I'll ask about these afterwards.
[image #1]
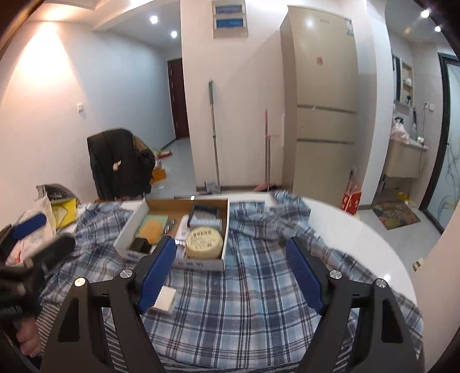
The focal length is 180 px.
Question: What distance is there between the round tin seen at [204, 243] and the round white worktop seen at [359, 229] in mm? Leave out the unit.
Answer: 385

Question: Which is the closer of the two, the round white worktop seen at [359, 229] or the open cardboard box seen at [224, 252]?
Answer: open cardboard box

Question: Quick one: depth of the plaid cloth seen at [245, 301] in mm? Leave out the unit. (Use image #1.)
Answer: 250

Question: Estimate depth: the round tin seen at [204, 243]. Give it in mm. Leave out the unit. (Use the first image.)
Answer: 311

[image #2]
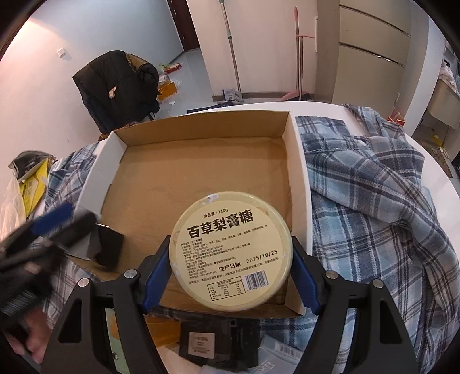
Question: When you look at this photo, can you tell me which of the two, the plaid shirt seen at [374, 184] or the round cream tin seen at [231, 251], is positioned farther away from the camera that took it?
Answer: plaid shirt

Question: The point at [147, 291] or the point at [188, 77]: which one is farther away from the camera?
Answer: point at [188, 77]

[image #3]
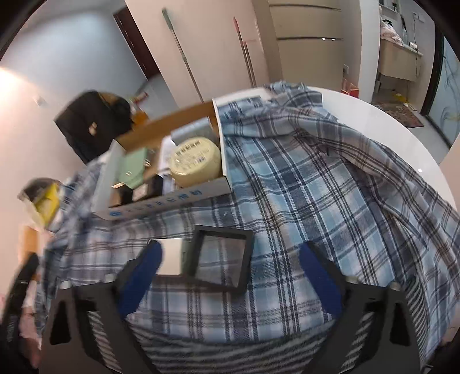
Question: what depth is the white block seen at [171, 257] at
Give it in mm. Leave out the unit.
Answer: 185

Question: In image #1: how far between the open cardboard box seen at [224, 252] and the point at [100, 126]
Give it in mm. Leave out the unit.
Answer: 2394

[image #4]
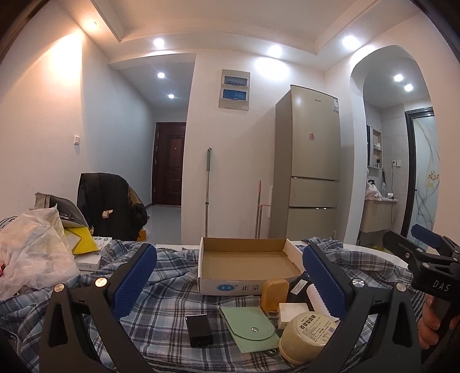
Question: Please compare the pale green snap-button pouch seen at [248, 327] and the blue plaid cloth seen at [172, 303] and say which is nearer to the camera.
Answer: pale green snap-button pouch

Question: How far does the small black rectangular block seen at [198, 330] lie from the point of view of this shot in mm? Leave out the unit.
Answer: 171

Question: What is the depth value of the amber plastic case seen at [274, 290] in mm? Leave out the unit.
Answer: 242

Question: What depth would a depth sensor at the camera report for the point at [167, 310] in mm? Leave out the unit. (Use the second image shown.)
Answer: 120

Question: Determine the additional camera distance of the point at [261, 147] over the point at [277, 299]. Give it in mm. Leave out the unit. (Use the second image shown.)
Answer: 70

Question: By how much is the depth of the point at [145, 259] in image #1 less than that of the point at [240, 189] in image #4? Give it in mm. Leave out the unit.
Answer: 1735

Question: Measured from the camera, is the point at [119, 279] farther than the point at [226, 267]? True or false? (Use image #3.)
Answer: False.

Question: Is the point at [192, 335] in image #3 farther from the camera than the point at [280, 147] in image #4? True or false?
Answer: False.

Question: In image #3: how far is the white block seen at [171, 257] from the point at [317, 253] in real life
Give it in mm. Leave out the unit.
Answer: 158

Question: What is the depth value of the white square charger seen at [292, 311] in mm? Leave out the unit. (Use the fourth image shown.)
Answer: 216

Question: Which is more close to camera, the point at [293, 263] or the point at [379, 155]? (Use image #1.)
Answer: point at [293, 263]

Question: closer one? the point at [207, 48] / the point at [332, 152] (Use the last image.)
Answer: point at [332, 152]

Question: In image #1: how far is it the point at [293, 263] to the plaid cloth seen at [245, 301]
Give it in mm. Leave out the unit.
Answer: 207

